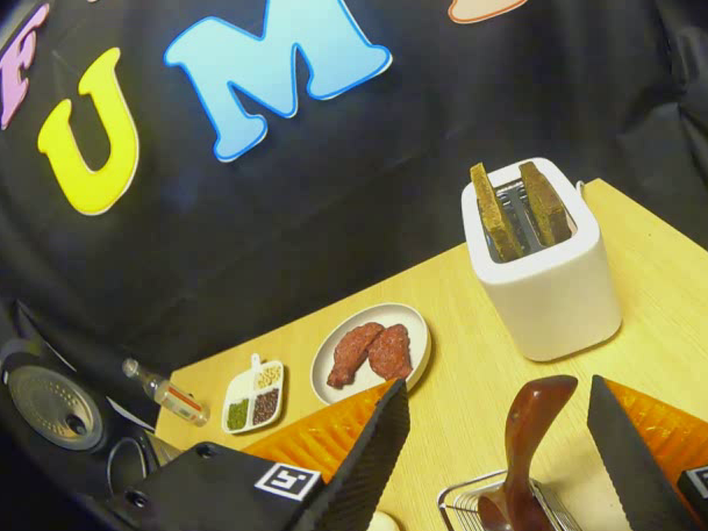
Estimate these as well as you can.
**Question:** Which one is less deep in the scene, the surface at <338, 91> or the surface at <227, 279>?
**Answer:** surface at <338, 91>

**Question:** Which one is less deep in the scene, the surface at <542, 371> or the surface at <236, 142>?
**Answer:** surface at <542, 371>

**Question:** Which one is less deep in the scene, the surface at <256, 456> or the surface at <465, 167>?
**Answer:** surface at <256, 456>

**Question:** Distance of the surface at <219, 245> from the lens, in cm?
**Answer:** 78.5

